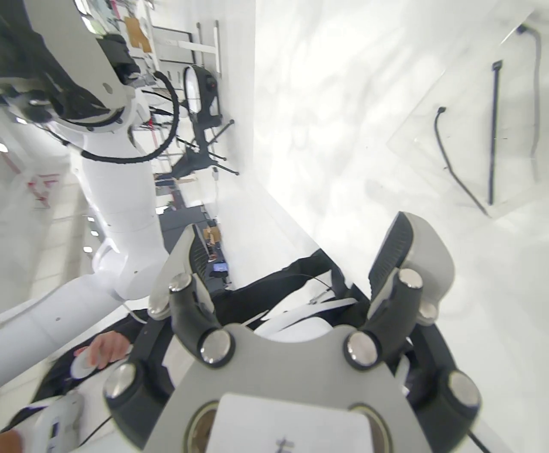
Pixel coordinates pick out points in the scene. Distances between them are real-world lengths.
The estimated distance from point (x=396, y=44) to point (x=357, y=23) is 5.5 cm.
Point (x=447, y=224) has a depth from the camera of 17.2 cm.
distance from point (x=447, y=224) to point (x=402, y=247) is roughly 12.8 cm
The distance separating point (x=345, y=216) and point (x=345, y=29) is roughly 21.4 cm.
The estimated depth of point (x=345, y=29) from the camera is 20.6 cm.
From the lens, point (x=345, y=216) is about 27.0 cm away.
